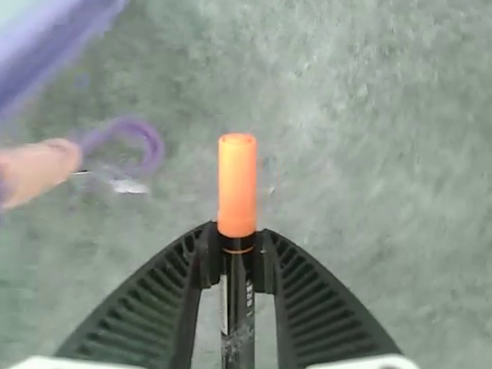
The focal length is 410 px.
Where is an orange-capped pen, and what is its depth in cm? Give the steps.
Location: (237, 182)
Opposite edges: (236, 238), (237, 133)
Apparent size = √((237 - 236)² + (238 - 133)²) = 105 px
Real size ≈ 3.2 cm
Distance from the camera = focal length × real size / apparent size = 410 × 3.2 / 105 = 12.5 cm
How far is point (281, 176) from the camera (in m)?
0.25
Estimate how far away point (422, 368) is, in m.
0.27
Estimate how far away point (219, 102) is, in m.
0.24
